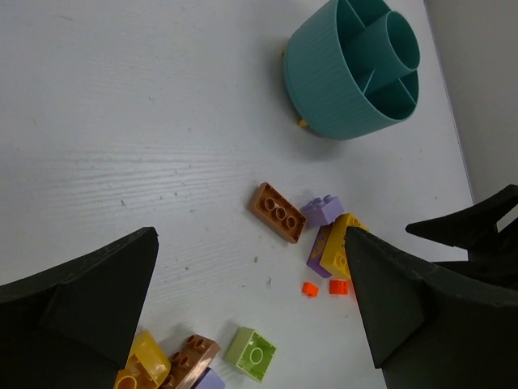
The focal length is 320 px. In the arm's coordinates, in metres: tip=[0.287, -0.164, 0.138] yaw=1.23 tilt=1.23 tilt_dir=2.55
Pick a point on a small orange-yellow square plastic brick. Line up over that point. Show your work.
Small orange-yellow square plastic brick: at (310, 289)
Where the gripper would land: (158, 254)
Gap right in the picture ≈ 0.162 m
Gap up in the picture ≈ -0.029 m
Picture right, in the arm's axes = (cos(yaw), sin(yaw)) = (cos(1.23), sin(1.23)) = (0.334, 0.942)
Picture up, in the arm's axes = (-sin(yaw), cos(yaw)) = (-0.942, 0.334)
Move = gap right × picture right + gap up × picture up = 0.162 × (0.334, 0.942) + (-0.029) × (-0.942, 0.334) = (0.081, 0.143) m
Target = tip + move = (0.287, -0.164) + (0.081, 0.143) = (0.368, -0.021) m
Distance to move = √(0.081² + 0.143²) = 0.164 m
Already lined up (within 0.02 m)? 0.164 ≥ 0.02, so no
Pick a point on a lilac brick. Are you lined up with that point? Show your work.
Lilac brick: at (320, 212)
Where the gripper would land: (158, 254)
Gap right in the picture ≈ 0.157 m
Gap up in the picture ≈ 0.048 m
Picture right, in the arm's axes = (cos(yaw), sin(yaw)) = (cos(1.23), sin(1.23)) = (0.334, 0.942)
Picture up, in the arm's axes = (-sin(yaw), cos(yaw)) = (-0.942, 0.334)
Move = gap right × picture right + gap up × picture up = 0.157 × (0.334, 0.942) + 0.048 × (-0.942, 0.334) = (0.007, 0.164) m
Target = tip + move = (0.287, -0.164) + (0.007, 0.164) = (0.294, 0.000) m
Distance to move = √(0.007² + 0.164²) = 0.164 m
Lined up (within 0.02 m)? 0.164 ≥ 0.02, so no
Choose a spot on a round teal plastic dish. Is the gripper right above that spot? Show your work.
Round teal plastic dish: at (354, 36)
Where the gripper would land: (158, 254)
Gap right in the picture ≈ 0.155 m
Gap up in the picture ≈ 0.224 m
Picture right, in the arm's axes = (cos(yaw), sin(yaw)) = (cos(1.23), sin(1.23)) = (0.334, 0.942)
Picture up, in the arm's axes = (-sin(yaw), cos(yaw)) = (-0.942, 0.334)
Move = gap right × picture right + gap up × picture up = 0.155 × (0.334, 0.942) + 0.224 × (-0.942, 0.334) = (-0.159, 0.221) m
Target = tip + move = (0.287, -0.164) + (-0.159, 0.221) = (0.128, 0.057) m
Distance to move = √((-0.159)² + 0.221²) = 0.272 m
Lined up (within 0.02 m)? 0.272 ≥ 0.02, so no
